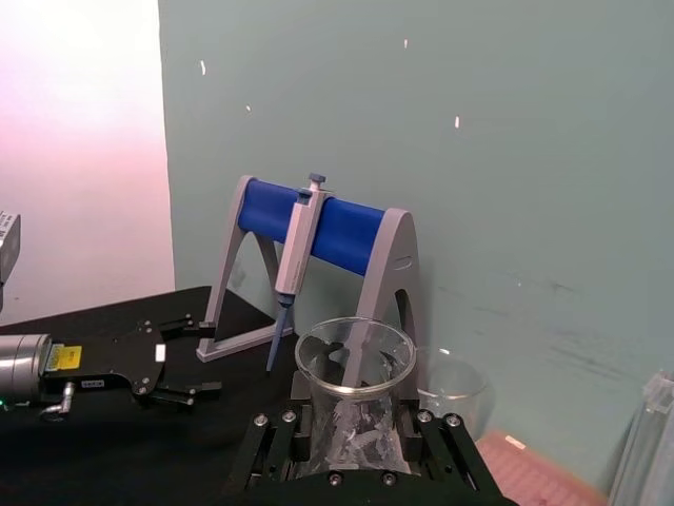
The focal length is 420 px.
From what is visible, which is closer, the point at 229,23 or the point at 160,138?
the point at 229,23

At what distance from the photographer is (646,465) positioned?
338mm

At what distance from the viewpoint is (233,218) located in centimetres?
59.0

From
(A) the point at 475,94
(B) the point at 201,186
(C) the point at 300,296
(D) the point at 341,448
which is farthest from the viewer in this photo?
(B) the point at 201,186

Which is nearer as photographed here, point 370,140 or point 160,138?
point 370,140

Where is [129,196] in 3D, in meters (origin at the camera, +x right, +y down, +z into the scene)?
(-0.499, -0.138, 1.003)

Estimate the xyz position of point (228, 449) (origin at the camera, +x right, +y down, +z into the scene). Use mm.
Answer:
(-117, 216, 454)

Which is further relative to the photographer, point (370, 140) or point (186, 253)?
point (186, 253)

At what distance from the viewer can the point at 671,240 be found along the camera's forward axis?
0.313 meters

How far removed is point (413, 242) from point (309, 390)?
0.288m

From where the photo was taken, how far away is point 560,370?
39.2 centimetres

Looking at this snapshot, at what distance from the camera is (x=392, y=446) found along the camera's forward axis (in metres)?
0.144

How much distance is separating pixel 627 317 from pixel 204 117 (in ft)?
2.643

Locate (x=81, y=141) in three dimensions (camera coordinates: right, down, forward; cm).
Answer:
(-56.1, -24.8, 91.3)

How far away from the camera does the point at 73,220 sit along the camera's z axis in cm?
94.4

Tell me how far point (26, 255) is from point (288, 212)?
2.425 ft

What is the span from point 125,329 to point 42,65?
58.1 centimetres

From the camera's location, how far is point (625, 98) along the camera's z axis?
0.321m

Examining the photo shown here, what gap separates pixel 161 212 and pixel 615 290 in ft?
3.273

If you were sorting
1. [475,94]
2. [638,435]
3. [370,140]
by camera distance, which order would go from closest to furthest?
[638,435]
[475,94]
[370,140]

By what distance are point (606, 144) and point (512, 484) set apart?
11.92 inches

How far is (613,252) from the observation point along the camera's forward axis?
1.127 ft

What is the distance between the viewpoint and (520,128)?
1.264 feet
